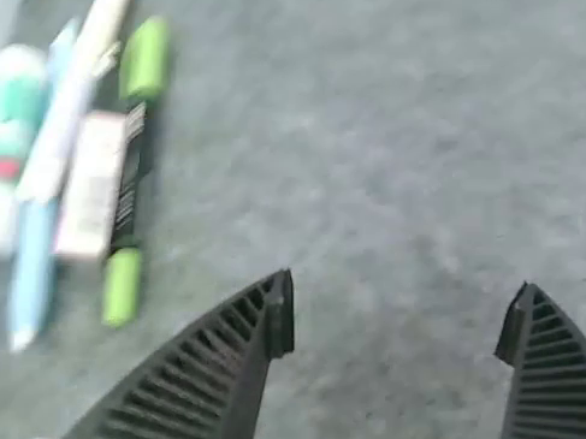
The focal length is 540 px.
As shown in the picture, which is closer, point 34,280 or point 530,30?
point 34,280

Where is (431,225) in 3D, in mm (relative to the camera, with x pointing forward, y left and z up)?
(246, -64, -3)

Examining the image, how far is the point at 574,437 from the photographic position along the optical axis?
0.257 feet

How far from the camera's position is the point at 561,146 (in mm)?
279

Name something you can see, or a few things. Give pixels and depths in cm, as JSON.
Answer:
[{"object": "green marker", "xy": [136, 167], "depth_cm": 22.8}]

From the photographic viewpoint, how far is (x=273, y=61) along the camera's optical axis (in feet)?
0.871

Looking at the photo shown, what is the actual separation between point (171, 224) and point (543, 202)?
178 mm

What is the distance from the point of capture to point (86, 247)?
0.707 feet

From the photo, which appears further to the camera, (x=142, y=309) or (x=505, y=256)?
(x=505, y=256)

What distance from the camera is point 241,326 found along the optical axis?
112 millimetres

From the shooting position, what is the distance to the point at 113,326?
0.677 ft

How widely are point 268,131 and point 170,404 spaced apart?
0.575 feet

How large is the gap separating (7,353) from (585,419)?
18.4 centimetres

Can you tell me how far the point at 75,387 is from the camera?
0.197 metres

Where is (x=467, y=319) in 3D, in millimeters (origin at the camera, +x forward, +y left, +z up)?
(232, -76, -43)

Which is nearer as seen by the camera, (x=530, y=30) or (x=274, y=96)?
(x=274, y=96)

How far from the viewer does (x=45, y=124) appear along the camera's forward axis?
225 millimetres

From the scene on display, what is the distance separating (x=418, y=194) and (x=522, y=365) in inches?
6.34
